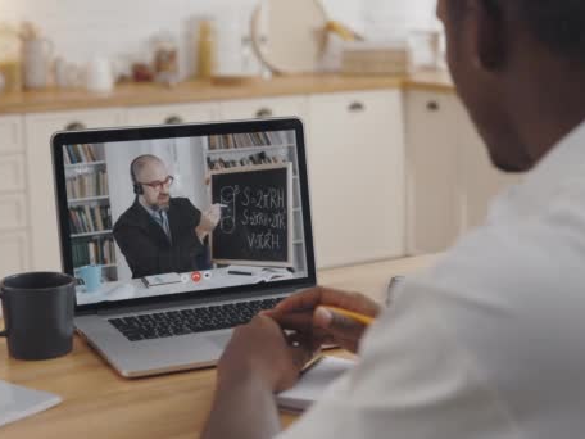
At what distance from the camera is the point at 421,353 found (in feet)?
2.19

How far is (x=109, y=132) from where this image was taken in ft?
5.35

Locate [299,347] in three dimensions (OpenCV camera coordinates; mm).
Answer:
(8, 150, 1335)

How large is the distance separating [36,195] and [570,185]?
129 inches

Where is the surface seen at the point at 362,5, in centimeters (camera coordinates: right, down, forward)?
(31, -96, 511)

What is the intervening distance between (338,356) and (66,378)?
0.34 metres

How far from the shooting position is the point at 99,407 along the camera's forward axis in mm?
1281

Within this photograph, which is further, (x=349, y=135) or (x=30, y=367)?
(x=349, y=135)

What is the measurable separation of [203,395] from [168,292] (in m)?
0.34

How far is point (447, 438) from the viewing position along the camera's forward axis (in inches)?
27.2

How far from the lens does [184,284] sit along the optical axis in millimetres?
1652

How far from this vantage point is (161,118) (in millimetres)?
3997

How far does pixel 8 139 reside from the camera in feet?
12.3

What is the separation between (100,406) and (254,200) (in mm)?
487

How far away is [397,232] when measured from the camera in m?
4.66

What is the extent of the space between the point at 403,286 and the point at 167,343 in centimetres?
82

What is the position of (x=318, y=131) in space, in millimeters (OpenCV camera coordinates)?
(100, -335, 4339)

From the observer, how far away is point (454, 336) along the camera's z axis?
0.65 metres

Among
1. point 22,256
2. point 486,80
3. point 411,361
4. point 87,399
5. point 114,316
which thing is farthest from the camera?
point 22,256

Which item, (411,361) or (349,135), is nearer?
(411,361)

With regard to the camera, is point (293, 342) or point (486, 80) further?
point (293, 342)

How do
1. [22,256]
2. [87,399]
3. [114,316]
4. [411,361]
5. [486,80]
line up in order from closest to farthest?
[411,361] → [486,80] → [87,399] → [114,316] → [22,256]

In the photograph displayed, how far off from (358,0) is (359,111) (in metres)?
0.87
